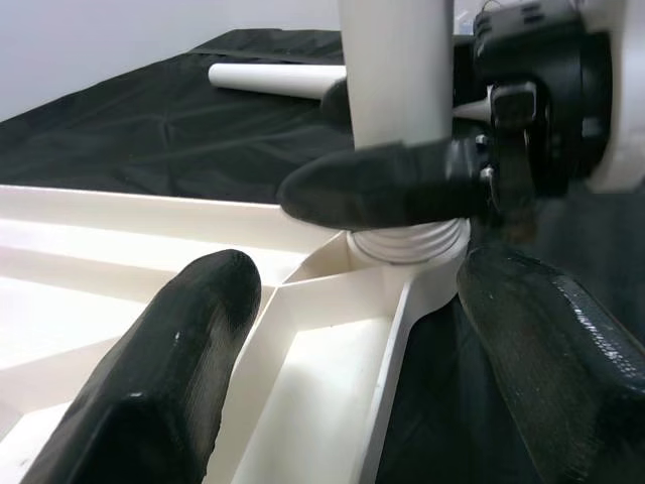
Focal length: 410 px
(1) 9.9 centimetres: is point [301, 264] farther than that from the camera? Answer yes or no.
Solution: Yes
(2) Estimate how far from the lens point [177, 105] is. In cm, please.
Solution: 48.5 centimetres
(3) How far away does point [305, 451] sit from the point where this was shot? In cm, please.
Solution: 15.1 centimetres
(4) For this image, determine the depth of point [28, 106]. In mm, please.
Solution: 531 millimetres
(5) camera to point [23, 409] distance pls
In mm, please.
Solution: 179 millimetres
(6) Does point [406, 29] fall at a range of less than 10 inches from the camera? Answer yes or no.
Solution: Yes
